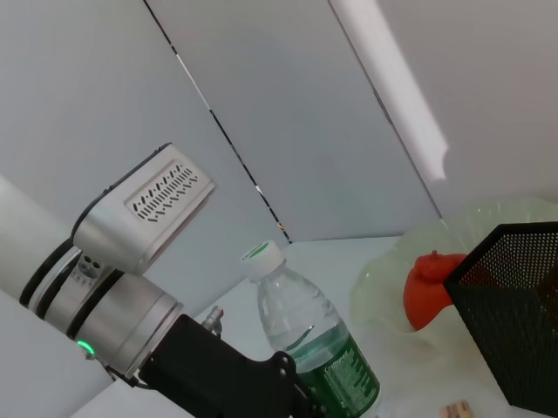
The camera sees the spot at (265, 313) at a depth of 41 centimeters.
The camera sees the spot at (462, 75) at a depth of 55 centimeters.
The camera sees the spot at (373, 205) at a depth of 78 centimeters.
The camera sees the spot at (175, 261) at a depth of 94 centimeters.
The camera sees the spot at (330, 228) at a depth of 91 centimeters.
